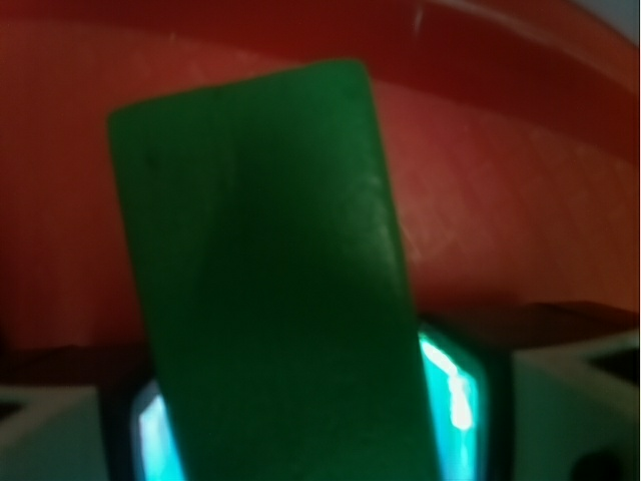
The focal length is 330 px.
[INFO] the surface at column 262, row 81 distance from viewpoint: 0.048m
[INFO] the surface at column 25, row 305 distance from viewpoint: 0.073m
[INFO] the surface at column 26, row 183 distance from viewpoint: 0.071m
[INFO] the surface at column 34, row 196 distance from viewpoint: 0.072m
